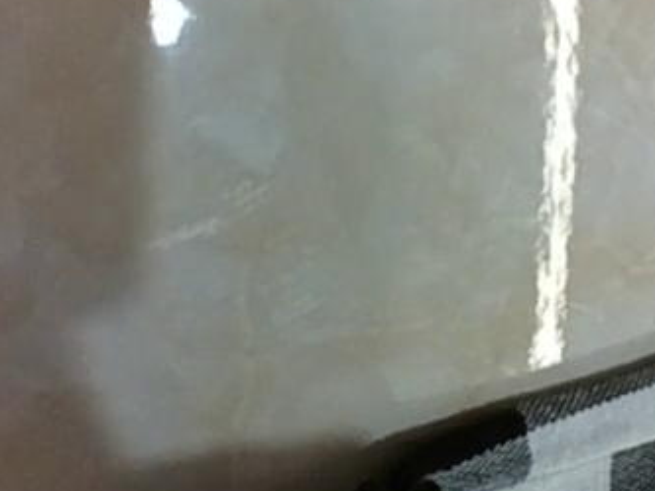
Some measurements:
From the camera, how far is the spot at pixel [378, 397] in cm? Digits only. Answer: 9.7
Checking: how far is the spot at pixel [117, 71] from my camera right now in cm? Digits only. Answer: 7.1
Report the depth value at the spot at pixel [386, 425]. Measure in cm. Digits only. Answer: 9.9
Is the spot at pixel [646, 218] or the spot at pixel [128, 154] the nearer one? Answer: spot at pixel [128, 154]
